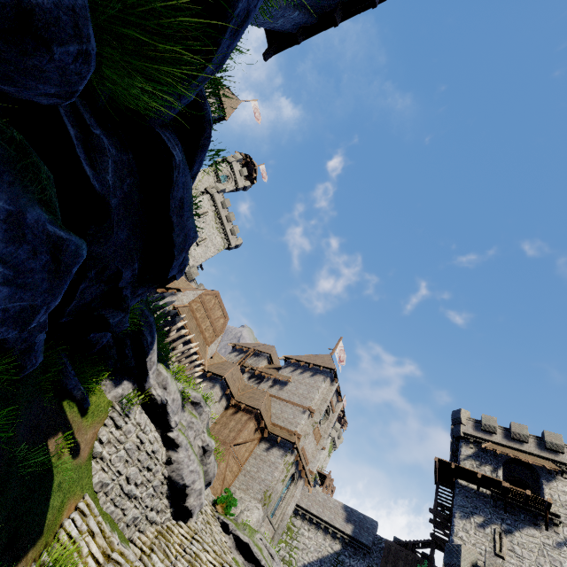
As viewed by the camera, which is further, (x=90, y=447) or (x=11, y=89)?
(x=90, y=447)

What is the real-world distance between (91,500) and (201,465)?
5289 mm

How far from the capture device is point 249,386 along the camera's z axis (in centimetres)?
3017

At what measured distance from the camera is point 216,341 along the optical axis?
24.9 meters

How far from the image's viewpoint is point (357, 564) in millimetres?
29469

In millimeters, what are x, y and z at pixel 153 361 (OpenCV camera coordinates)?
(-4725, 2822, 10320)

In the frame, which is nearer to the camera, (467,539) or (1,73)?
(1,73)

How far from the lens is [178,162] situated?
4.09 metres

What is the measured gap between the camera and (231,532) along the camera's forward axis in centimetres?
1866

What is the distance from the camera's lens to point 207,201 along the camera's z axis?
1896 inches

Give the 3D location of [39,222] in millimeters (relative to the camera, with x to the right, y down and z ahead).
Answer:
(-1466, -365, 1703)

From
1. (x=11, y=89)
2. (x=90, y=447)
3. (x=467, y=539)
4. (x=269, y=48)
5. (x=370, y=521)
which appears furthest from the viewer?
(x=370, y=521)

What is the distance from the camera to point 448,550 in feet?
62.7

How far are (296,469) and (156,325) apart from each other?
890 inches

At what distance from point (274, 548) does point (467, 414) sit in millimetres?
24626

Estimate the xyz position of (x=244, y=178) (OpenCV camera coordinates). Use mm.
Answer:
(-7918, -21571, 58250)

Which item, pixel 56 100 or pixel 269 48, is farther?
pixel 269 48

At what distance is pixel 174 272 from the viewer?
5.62 meters

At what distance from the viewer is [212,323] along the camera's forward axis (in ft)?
79.9

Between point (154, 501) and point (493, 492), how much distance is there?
96.7 feet

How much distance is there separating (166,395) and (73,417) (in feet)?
11.9

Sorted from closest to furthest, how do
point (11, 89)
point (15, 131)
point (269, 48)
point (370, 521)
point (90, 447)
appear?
point (15, 131) < point (11, 89) < point (90, 447) < point (269, 48) < point (370, 521)

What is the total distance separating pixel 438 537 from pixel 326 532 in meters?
11.8
